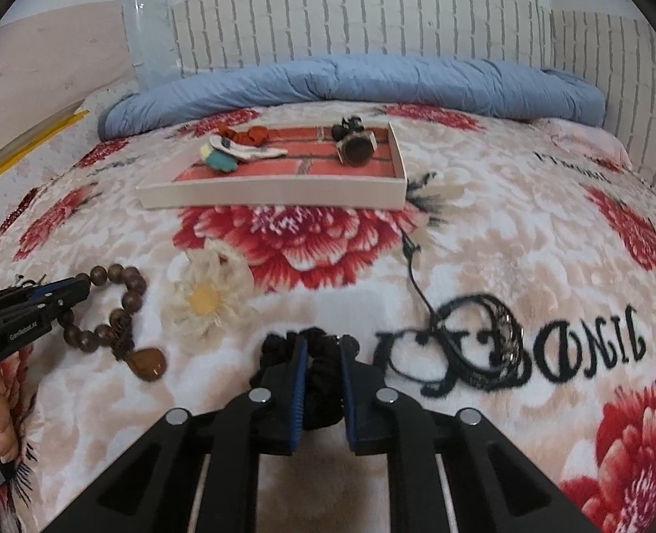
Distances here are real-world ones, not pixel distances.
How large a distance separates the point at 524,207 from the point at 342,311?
0.261m

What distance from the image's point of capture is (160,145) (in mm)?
572

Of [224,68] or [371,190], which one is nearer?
[371,190]

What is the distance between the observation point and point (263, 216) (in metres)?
0.269

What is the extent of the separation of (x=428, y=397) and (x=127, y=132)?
1.248 m

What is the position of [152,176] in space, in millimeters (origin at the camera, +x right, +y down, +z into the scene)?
(-243, -127, 310)

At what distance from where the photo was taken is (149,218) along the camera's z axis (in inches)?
11.35

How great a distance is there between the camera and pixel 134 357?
144 millimetres

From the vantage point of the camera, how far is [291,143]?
0.427 meters

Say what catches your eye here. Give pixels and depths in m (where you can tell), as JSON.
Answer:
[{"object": "black leather cord bracelet", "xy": [485, 345]}, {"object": "black scrunchie", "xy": [321, 380], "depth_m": 0.100}]

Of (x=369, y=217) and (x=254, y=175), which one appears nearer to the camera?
(x=369, y=217)

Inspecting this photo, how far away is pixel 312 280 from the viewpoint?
20.5 centimetres

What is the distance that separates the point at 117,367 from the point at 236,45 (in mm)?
1345

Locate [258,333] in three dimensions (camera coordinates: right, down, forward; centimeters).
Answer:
(-4.5, 4.4, 17.1)

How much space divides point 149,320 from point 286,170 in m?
0.251

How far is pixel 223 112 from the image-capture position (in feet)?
2.403

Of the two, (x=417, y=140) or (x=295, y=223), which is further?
(x=417, y=140)

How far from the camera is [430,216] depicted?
0.261 meters
